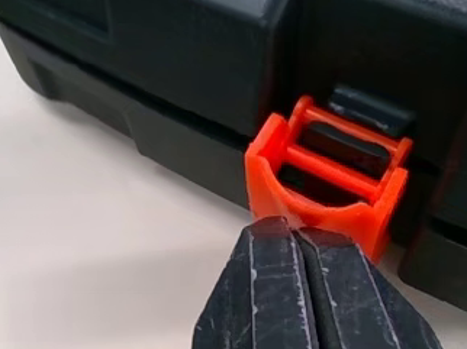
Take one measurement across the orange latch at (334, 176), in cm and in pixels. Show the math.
True size ≈ 2.8 cm
Endpoints: (248, 145), (399, 200)
Apparent size = sqrt((399 - 248)^2 + (200 - 145)^2) = 161 px
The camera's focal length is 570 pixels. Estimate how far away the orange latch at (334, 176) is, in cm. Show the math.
Distance = focal length * true size / apparent size = 570 * 2.8 / 161 = 9.9 cm
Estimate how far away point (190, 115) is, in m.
0.13
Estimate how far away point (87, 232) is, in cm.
14.0
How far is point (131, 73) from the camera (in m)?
0.12
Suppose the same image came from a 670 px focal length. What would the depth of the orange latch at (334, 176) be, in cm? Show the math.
Distance = focal length * true size / apparent size = 670 * 2.8 / 161 = 11.7 cm
